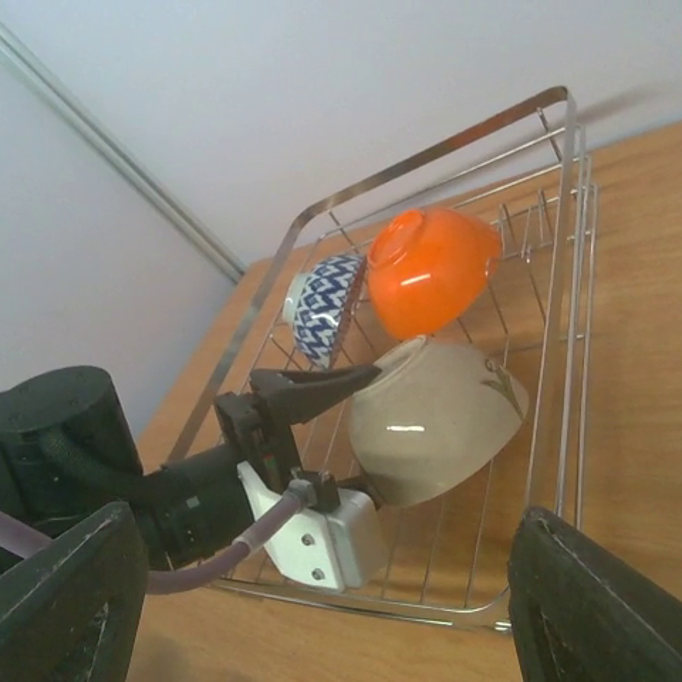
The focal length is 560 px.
Query: Operator question: how far should I jog the arm left/right and up/down to center on the dish rack at (444, 576)?
Result: right: 7.4 centimetres, then down: 22.0 centimetres
Query: How far does the hand need to go straight ahead to be even with the dish rack at (444, 576)?
Result: approximately 18.3 centimetres
Query: How far are the pincers' tips from the beige bowl at (444, 408)?
Result: approximately 21.7 centimetres
Query: What lateral correction lines the TCP up with the orange bowl at (434, 259)?
Result: right: 7.4 centimetres
Query: What's the along-axis gap between the gripper tips and the orange bowl at (434, 259)?
Result: approximately 31.0 centimetres
